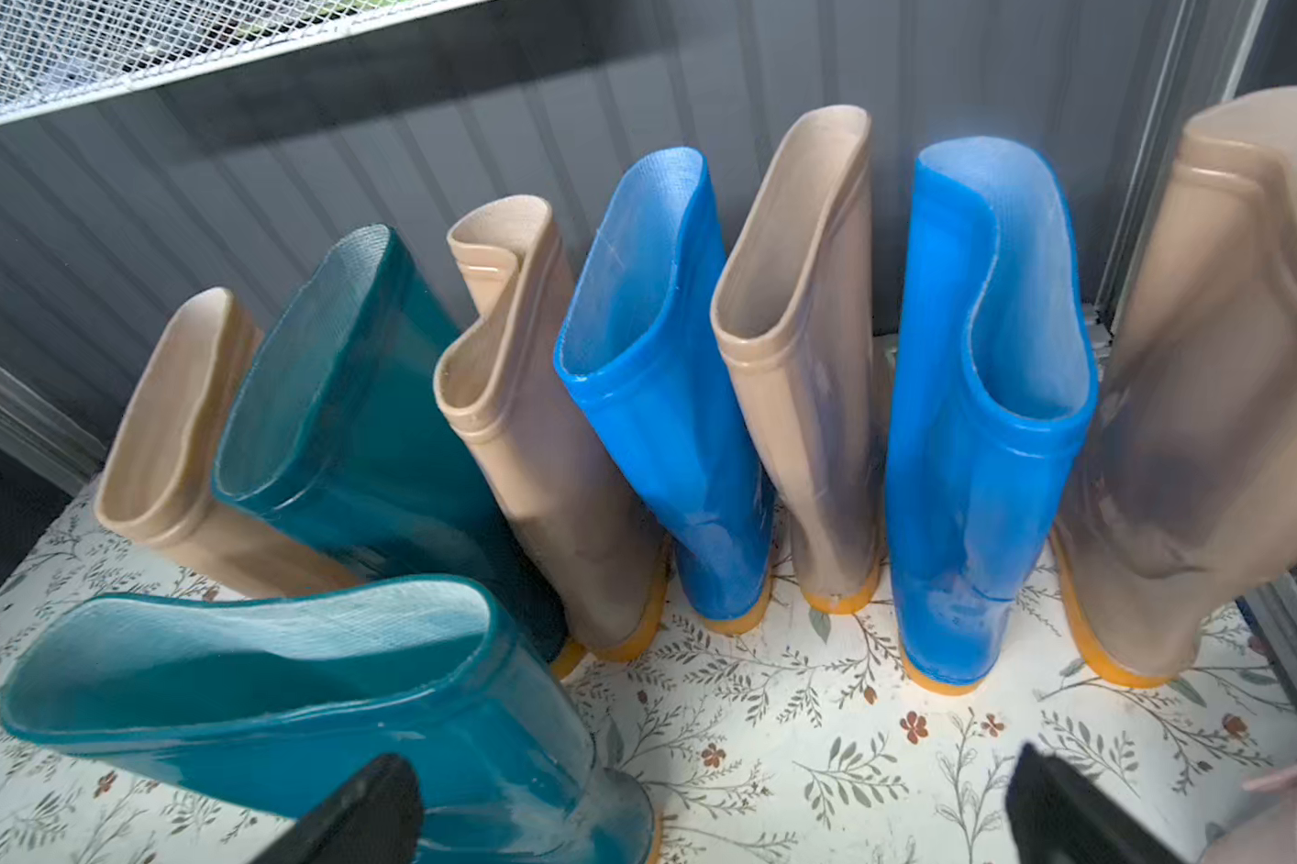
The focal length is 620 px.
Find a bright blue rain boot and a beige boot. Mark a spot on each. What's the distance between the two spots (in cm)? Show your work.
Bright blue rain boot: at (999, 378), depth ≈ 20.4 cm
Beige boot: at (589, 531), depth ≈ 34.4 cm
Gap across the image ≈ 17.9 cm
Depth gap = 34.4 - 20.4 = 14.0 cm
Distance = sqrt(gap across the image^2 + depth gap^2) = sqrt(17.9^2 + 14.0^2) = 22.7 cm
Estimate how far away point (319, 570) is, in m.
0.310
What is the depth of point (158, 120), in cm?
49.4
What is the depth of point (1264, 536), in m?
0.231
